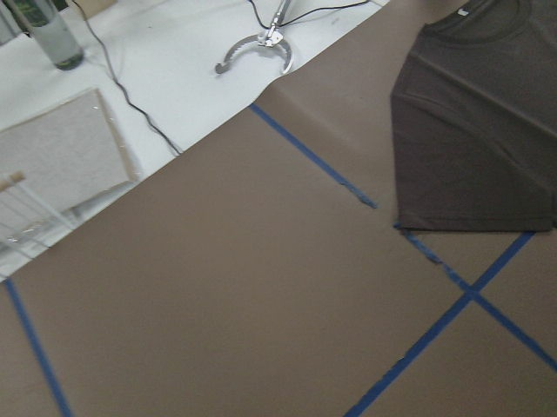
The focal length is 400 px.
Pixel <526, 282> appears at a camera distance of 44 cm.
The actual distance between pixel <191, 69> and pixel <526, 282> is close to 70 cm.
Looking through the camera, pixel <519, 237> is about 46 cm away.
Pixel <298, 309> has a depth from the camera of 46 cm.
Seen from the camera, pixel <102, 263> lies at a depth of 52 cm.
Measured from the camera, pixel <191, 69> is 82 cm away.
